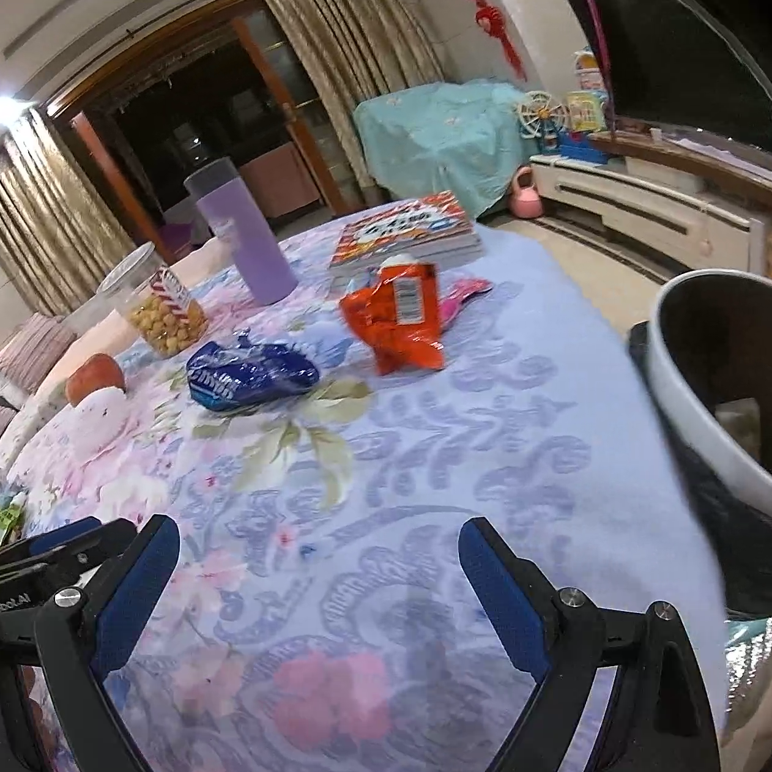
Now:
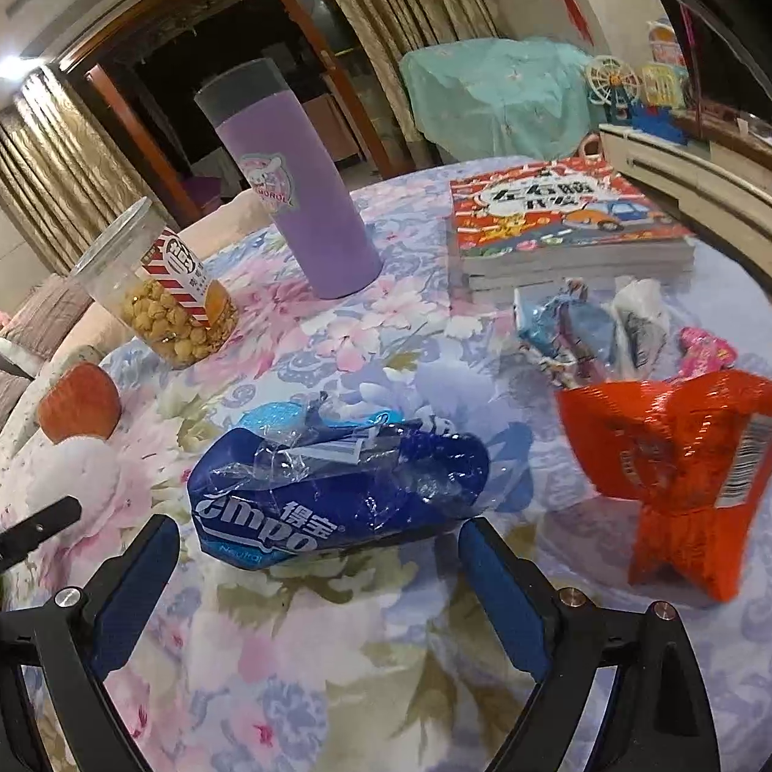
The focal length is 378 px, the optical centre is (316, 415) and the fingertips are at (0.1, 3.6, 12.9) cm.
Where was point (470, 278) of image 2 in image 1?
[336, 278]
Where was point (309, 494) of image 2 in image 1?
[231, 370]
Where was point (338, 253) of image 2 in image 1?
[270, 277]
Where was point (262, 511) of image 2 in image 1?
[213, 377]
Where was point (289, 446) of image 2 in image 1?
[226, 349]
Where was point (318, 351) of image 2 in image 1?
[254, 331]
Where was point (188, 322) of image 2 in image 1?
[176, 324]
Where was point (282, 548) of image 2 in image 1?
[221, 397]
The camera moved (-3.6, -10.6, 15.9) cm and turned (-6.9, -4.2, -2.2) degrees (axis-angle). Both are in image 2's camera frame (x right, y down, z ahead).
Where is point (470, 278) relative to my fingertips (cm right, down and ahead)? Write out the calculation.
In image 1: (336, 278)
Lens distortion: too large to triangulate
Estimated depth ≈ 19.8 cm
Right of the camera ≈ 9.0 cm
Down from the camera ≈ -8.1 cm
Offset = (right, down, depth) − fingertips = (9.0, -8.1, 19.8) − (0.1, 3.6, 12.9) = (8.9, -11.7, 6.9) cm
Between the fingers? no
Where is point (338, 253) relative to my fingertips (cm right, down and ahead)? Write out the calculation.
In image 1: (270, 277)
Lens distortion: too large to triangulate
Estimated depth ≈ 26.5 cm
Right of the camera ≈ 1.7 cm
Down from the camera ≈ -12.2 cm
Offset = (right, down, depth) − fingertips = (1.7, -12.2, 26.5) − (0.1, 3.6, 12.9) = (1.6, -15.8, 13.6) cm
Between the fingers? no
